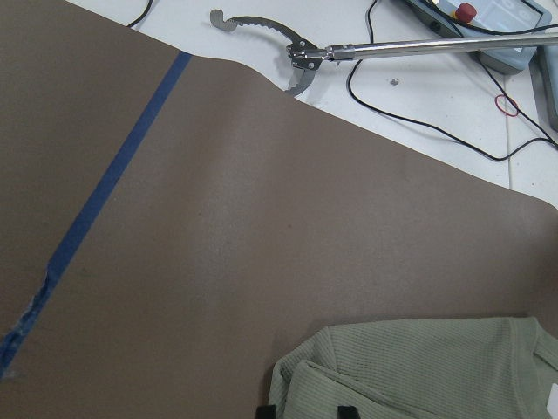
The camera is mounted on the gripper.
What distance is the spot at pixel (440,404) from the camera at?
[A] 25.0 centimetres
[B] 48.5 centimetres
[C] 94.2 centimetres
A
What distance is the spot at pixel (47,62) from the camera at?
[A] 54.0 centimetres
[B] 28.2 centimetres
B
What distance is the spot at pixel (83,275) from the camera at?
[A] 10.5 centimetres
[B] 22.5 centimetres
B
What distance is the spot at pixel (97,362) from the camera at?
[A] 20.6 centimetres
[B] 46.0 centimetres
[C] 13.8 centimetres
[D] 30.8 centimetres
A
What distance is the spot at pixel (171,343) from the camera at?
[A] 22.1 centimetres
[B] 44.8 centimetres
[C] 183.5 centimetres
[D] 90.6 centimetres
A
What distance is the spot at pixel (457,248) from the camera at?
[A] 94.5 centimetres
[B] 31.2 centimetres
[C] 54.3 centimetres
B
